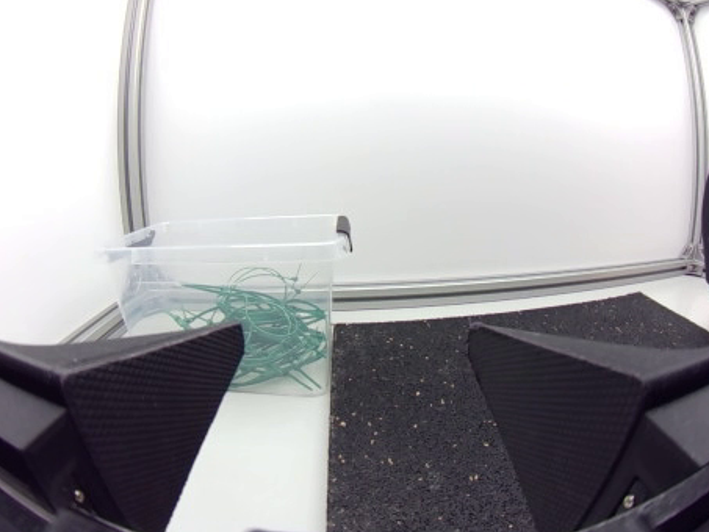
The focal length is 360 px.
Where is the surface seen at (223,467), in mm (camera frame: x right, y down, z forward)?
(-113, 178, 259)

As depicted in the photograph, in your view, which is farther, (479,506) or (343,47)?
(343,47)

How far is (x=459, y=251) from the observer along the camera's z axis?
2.098 feet

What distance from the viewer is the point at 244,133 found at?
0.564 metres

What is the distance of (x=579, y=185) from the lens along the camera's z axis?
2.010 feet

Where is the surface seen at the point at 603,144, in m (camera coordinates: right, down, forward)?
(0.534, -0.247, 0.589)

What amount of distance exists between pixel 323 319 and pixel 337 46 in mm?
467

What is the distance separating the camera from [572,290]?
0.625 metres

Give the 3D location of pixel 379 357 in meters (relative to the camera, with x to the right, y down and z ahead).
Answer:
(0.031, 0.114, 0.430)

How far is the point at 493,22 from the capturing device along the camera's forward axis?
51.5cm

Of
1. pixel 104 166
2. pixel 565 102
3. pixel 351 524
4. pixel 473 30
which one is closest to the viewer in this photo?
pixel 351 524

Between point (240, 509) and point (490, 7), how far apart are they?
32.00 inches

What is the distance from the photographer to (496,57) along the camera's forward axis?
21.12 inches

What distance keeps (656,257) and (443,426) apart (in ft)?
2.629

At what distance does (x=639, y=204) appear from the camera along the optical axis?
24.76 inches

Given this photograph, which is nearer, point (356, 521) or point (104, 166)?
point (356, 521)

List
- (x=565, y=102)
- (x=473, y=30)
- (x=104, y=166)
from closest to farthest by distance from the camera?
(x=104, y=166) → (x=473, y=30) → (x=565, y=102)

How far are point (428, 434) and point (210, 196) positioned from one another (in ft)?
1.709

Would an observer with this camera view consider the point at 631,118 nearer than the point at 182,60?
No

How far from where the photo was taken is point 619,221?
63.8 centimetres

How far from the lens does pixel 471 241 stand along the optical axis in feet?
2.084

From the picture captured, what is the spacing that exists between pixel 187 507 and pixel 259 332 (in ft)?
0.616

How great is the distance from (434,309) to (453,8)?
1.818 feet
